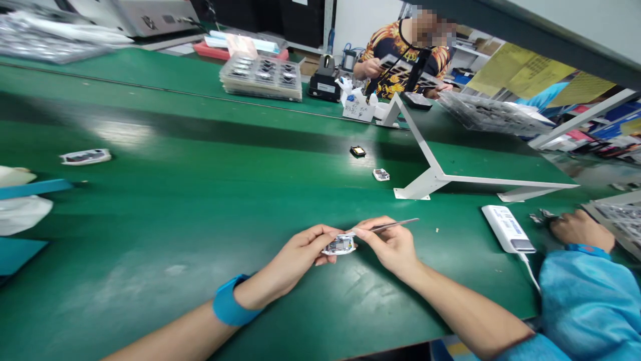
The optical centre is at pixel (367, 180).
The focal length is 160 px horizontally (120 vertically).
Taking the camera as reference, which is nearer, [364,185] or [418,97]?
[364,185]

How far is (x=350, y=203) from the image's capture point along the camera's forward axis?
35.5cm

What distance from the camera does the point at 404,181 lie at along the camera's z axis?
17.52 inches

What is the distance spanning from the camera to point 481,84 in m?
0.482

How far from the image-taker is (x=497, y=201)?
1.614ft

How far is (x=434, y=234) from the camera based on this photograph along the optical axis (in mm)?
356

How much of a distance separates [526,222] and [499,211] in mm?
157

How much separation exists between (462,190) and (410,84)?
50.0cm

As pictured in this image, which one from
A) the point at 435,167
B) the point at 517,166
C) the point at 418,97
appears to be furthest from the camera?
the point at 418,97

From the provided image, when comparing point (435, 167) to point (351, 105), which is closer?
point (435, 167)

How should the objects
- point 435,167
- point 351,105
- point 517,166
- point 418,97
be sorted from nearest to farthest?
point 435,167 < point 517,166 < point 418,97 < point 351,105

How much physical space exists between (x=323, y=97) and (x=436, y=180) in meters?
0.644

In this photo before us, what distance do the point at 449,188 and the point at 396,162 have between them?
0.186 m

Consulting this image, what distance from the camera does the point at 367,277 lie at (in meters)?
0.268

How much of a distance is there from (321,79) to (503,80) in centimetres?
60.9

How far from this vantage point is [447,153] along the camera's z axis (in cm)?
33.9

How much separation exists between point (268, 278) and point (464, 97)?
74.4cm

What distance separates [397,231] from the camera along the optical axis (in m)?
0.235

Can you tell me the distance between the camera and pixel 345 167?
1.438 feet

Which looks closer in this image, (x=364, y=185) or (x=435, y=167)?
(x=435, y=167)

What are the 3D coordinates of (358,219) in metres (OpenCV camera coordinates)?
(-0.018, 0.109, 0.336)

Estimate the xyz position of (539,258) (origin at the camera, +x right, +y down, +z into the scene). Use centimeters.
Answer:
(42.6, 25.5, 38.9)

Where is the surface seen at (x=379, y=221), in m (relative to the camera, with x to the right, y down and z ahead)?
(0.019, 0.083, 0.241)
